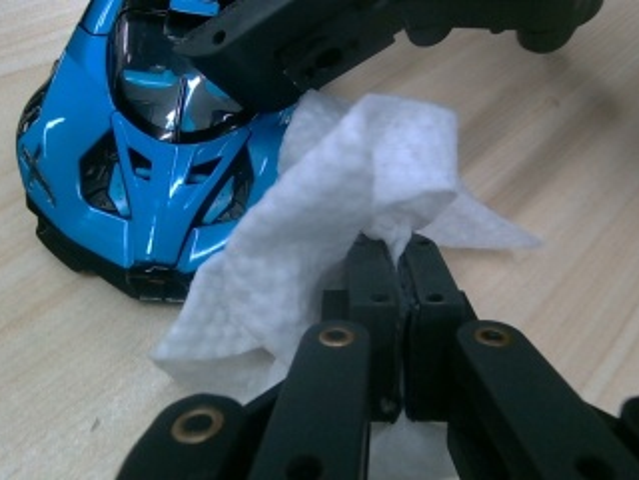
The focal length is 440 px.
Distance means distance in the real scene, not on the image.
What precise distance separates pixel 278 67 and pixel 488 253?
0.08 metres

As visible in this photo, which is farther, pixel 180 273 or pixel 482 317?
pixel 482 317

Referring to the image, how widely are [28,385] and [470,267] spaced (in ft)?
0.37

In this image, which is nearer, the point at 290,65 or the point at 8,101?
the point at 290,65

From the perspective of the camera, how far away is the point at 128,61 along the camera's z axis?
4.33 inches

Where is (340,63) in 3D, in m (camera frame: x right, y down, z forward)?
(0.005, -0.037, 0.091)

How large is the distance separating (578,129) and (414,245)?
108 mm

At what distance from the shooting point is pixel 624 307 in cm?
12.5

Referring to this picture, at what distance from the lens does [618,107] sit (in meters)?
0.16

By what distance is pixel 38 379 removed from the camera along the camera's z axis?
3.91 inches

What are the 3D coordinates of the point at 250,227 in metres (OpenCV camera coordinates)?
(-0.012, -0.002, 0.078)

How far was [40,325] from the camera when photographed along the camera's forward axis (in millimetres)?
104

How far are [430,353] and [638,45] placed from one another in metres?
0.19

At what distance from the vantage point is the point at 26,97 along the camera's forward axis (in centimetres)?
13.0

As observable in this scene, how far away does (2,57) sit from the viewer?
0.14m

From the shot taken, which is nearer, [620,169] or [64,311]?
[64,311]

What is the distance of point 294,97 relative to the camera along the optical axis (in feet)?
0.30

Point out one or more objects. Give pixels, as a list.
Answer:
- white textured wipe (342, 189)
